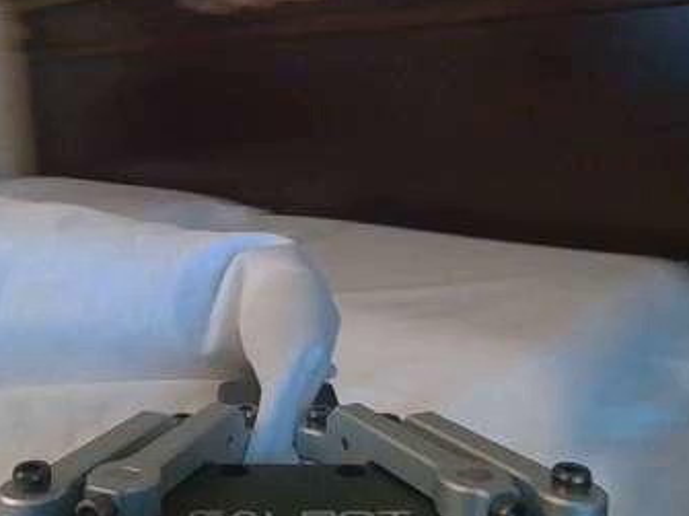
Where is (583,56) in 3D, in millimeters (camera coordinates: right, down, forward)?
(295, -253, 1041)

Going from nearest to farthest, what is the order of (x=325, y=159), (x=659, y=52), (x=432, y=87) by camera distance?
1. (x=659, y=52)
2. (x=432, y=87)
3. (x=325, y=159)

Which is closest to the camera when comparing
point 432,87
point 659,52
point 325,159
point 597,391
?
point 597,391

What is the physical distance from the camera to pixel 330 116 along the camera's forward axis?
4.431ft

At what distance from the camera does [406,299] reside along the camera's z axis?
2.760ft

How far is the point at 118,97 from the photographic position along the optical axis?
177.1cm

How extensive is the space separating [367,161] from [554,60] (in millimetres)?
354

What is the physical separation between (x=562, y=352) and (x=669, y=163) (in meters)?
0.41

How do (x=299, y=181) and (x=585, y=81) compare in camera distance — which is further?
(x=299, y=181)

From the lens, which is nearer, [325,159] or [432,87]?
[432,87]

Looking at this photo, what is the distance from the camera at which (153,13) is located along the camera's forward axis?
63.55 inches

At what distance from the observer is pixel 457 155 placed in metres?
1.20

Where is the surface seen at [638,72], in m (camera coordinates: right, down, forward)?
(0.347, -0.222, 1.001)

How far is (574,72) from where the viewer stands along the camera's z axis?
3.450 ft

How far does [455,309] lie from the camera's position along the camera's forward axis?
80.4 centimetres

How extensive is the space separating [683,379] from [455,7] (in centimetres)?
59.3

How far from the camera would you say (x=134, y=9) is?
1652 mm

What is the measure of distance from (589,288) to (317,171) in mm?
648

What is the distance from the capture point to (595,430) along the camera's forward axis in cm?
68.8

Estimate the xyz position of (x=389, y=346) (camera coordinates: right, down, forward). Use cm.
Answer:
(4.0, 8.1, 76.9)

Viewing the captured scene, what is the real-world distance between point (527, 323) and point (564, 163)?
15.64 inches

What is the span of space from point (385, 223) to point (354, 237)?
20.7cm

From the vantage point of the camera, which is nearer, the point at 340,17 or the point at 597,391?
the point at 597,391
